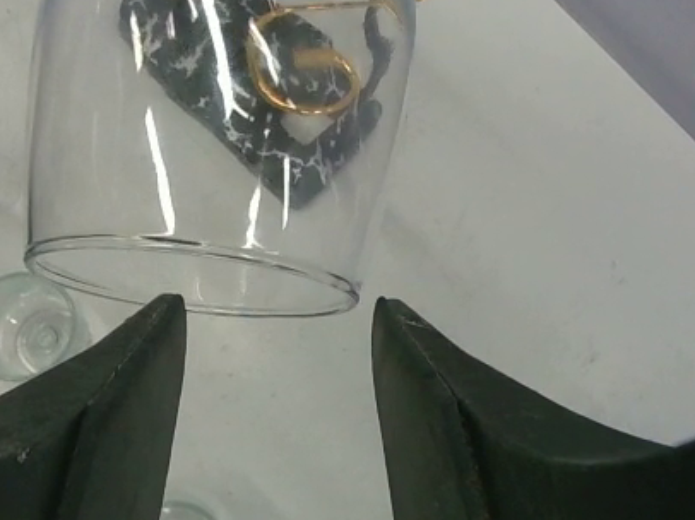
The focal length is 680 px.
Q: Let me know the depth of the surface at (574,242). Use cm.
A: 63 cm
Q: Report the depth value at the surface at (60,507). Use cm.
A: 7 cm
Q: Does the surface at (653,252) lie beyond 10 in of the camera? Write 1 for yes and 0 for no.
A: 1
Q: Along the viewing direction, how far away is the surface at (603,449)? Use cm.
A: 7 cm
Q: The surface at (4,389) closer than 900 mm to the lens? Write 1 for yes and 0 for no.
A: 1
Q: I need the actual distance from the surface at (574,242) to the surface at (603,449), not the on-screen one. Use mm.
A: 591 mm
